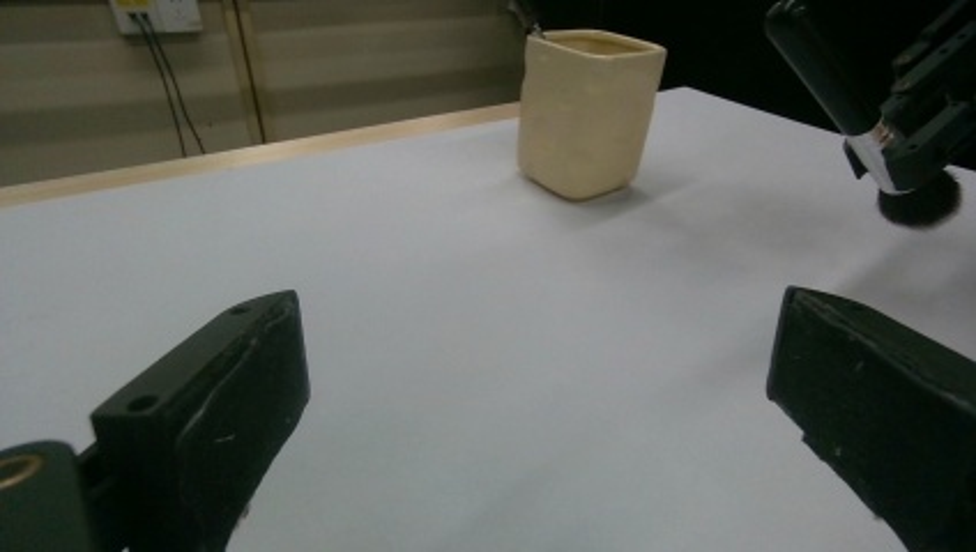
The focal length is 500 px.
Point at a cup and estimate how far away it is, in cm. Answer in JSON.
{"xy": [595, 70], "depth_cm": 32.7}
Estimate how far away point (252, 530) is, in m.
0.173
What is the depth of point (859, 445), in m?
0.073
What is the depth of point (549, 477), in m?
0.197
